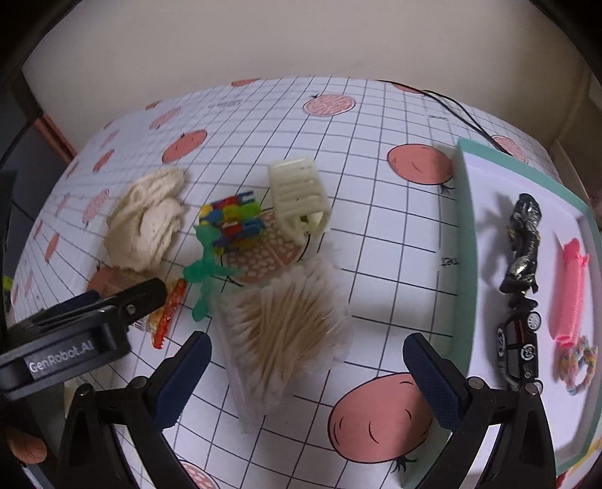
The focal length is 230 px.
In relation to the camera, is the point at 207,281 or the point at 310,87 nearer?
the point at 207,281

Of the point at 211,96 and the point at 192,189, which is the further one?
the point at 211,96

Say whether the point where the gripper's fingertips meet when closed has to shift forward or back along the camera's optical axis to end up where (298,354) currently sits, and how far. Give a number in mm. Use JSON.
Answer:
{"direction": "back", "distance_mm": 21}

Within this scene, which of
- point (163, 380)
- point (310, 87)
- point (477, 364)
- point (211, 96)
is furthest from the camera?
point (211, 96)

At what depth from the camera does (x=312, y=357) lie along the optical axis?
110 millimetres

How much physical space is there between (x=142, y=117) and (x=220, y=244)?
53.2 centimetres

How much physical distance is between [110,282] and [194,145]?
0.657 ft

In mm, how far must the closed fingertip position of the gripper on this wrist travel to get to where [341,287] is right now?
39

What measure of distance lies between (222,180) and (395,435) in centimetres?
25.6

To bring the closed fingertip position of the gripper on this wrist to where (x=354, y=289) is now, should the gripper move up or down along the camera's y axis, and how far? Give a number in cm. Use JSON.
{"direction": "up", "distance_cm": 2.1}

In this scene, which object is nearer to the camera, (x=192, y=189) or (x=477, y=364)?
(x=477, y=364)

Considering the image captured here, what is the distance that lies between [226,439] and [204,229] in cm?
14.3

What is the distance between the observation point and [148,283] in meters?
0.117

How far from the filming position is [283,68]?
33.5 centimetres

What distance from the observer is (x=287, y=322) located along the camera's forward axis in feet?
0.380

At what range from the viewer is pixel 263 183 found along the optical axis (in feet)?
0.655

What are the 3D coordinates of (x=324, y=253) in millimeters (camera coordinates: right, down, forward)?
(14, -9, 163)

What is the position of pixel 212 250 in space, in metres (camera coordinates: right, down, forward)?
(-0.061, -0.010, 0.146)

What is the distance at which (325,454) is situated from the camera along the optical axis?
4.25 inches

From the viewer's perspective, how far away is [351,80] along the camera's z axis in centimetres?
27.7

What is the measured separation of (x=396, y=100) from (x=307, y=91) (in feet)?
0.423

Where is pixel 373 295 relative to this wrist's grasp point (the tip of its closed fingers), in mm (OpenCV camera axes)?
(44, -17, 17)

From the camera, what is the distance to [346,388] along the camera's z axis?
125 mm

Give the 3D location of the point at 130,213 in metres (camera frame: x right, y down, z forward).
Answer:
(-0.157, -0.047, 0.162)

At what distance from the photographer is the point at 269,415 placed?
4.84 inches

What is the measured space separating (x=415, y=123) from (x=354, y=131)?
83mm

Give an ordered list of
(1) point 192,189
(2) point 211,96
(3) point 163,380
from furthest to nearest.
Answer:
(2) point 211,96, (1) point 192,189, (3) point 163,380
